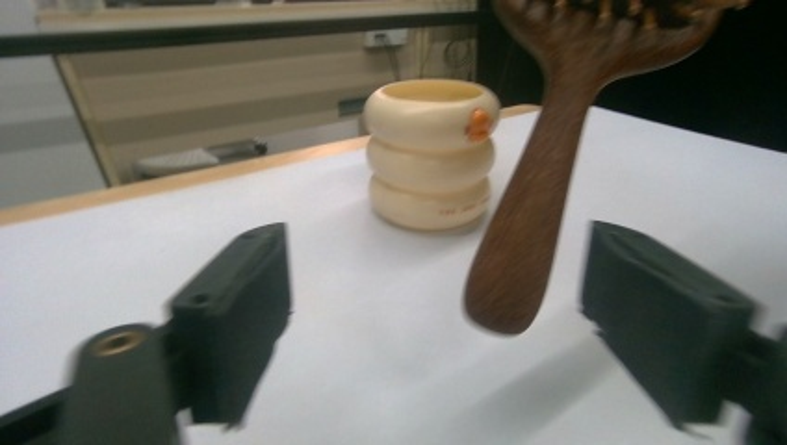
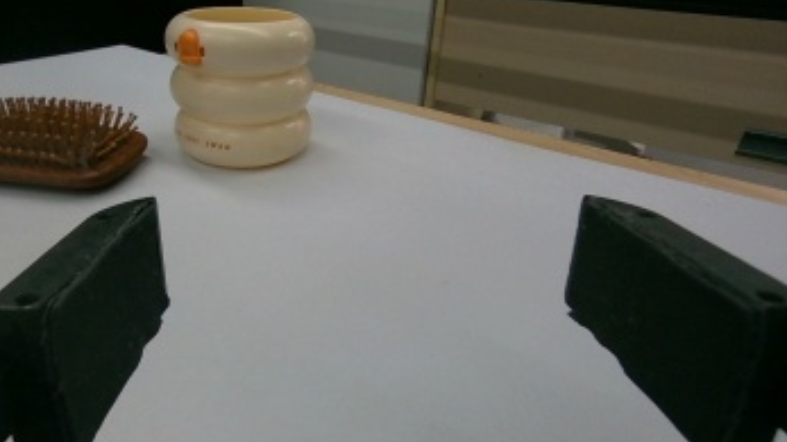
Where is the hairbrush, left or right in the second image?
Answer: left
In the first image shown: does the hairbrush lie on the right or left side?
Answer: right
